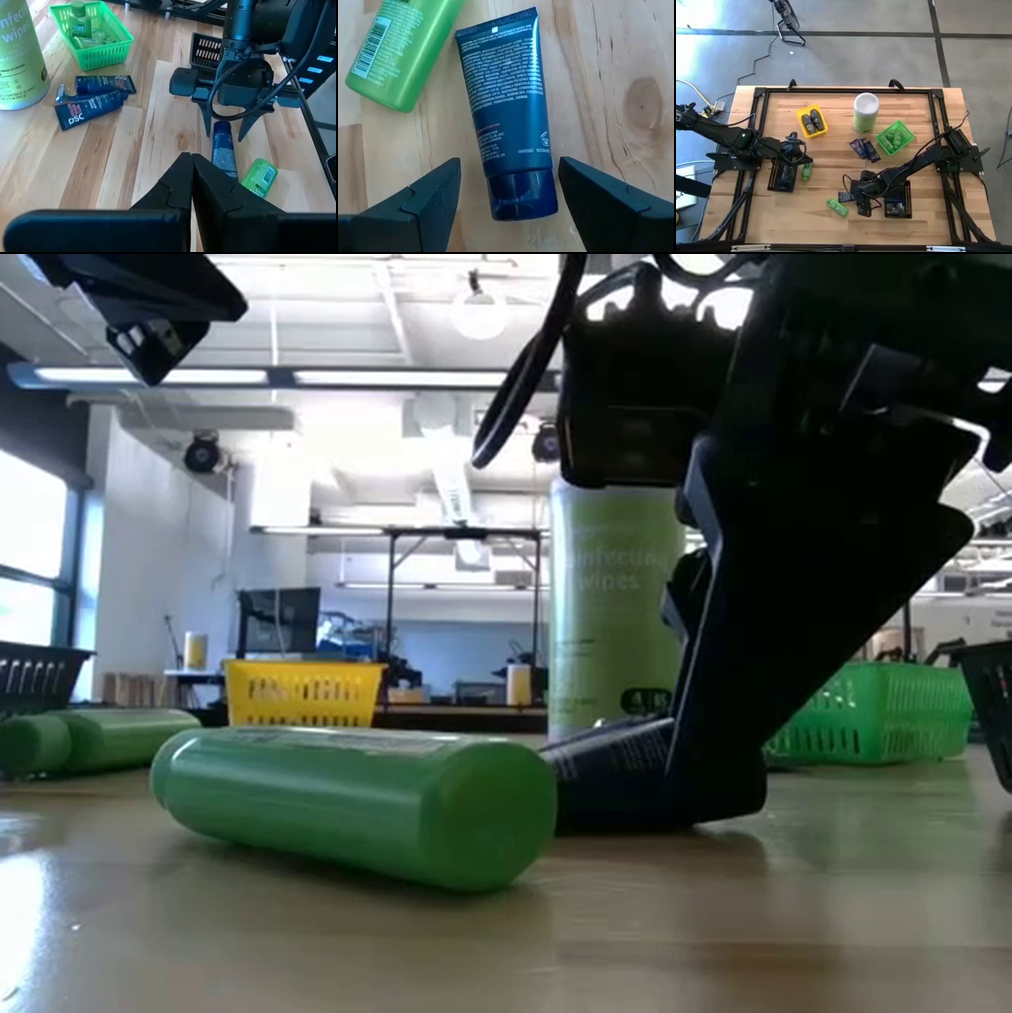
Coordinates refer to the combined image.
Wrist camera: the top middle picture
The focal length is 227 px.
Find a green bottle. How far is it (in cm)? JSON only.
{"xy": [400, 48], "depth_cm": 10.9}
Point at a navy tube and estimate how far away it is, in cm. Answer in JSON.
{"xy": [505, 114], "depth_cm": 9.8}
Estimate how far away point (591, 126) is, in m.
0.111
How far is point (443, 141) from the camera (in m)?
0.126
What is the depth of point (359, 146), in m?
0.137
